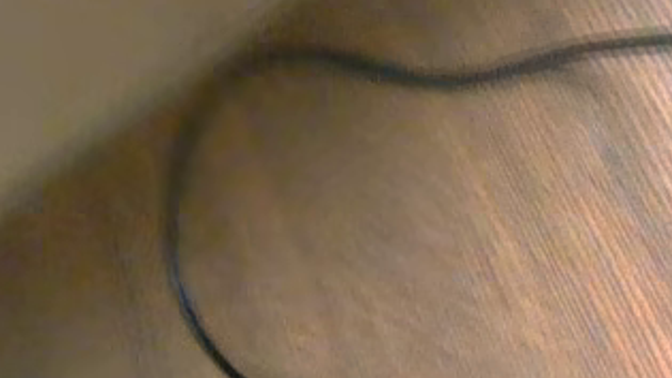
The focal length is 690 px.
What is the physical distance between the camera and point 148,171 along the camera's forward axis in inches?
15.01

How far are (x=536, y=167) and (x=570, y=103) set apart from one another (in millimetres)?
26

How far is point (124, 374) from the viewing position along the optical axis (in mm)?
393

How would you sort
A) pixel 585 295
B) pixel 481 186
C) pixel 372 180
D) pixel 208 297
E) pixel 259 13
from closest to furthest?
pixel 585 295 → pixel 481 186 → pixel 372 180 → pixel 259 13 → pixel 208 297

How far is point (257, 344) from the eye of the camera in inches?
13.34

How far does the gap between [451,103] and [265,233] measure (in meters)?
0.11

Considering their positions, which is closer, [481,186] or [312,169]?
[481,186]

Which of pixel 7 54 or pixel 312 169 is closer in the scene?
pixel 7 54

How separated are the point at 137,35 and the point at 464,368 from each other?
19.9 cm

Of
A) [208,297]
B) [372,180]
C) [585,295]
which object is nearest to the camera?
[585,295]

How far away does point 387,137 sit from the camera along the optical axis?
0.30m

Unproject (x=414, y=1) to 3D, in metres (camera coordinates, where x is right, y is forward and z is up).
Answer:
(0.033, 0.289, 0.078)

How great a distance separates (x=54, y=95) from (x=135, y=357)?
0.15 m

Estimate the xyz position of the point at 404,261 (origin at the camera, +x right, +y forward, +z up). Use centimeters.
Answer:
(2.8, 29.4, -3.0)

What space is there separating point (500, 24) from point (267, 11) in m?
0.11

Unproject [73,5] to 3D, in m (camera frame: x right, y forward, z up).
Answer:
(-0.103, 0.267, 0.072)

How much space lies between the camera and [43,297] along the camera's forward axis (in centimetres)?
43.7

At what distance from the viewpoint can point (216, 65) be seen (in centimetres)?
34.7

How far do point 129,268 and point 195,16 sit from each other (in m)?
0.16

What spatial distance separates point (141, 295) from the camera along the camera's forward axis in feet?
1.26

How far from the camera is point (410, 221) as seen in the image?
0.957 ft

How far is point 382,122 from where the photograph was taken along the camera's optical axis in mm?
298
